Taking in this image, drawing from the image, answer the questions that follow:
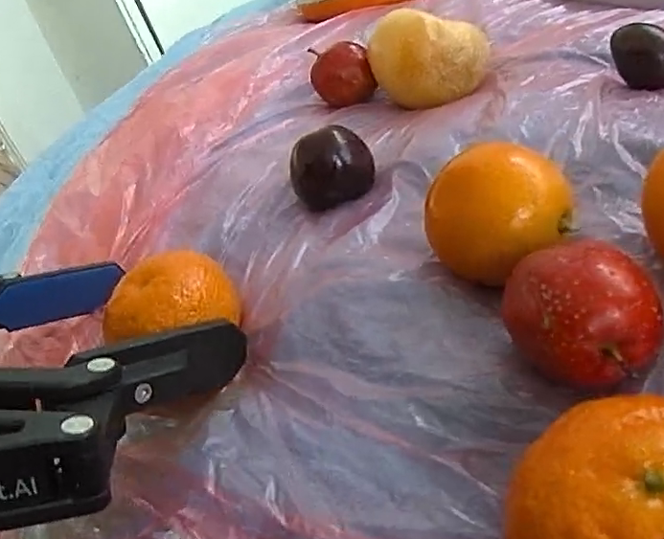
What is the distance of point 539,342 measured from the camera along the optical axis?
0.113 m

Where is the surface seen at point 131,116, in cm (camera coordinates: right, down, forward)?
(-14.4, -11.1, 39.3)

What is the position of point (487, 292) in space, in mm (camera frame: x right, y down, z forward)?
(39, 6, 146)

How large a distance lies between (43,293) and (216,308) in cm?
7.2

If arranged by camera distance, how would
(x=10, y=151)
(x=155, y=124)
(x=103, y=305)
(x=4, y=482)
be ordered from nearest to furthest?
(x=4, y=482) < (x=103, y=305) < (x=155, y=124) < (x=10, y=151)

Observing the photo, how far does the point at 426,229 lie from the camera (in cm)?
15.5

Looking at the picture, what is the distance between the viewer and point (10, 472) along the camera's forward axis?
10.0 centimetres

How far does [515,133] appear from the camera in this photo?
188 mm

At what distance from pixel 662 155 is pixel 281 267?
0.117m

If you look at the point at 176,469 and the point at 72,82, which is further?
the point at 72,82

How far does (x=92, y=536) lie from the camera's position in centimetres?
13.5

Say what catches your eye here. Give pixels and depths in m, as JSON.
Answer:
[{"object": "yellow pear", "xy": [427, 56], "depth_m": 0.231}, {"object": "small red fruit", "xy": [342, 72], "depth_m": 0.268}]

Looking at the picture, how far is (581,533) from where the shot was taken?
70 millimetres

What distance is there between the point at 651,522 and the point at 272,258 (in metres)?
0.148

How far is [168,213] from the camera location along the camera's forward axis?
0.248 metres

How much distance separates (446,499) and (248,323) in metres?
0.088

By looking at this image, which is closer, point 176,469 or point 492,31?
point 176,469

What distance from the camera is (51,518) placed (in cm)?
10.3
